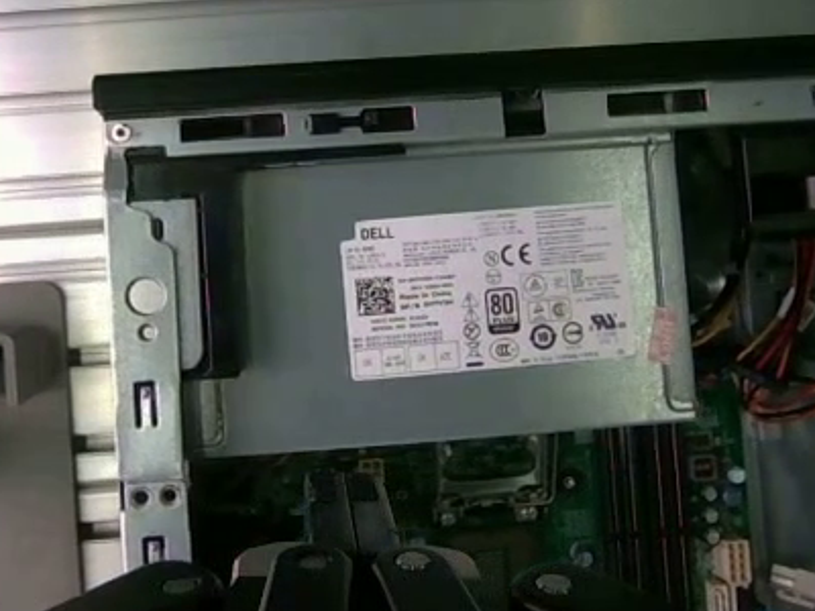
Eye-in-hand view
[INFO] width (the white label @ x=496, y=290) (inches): 1.6
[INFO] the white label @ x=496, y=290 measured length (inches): 3.0
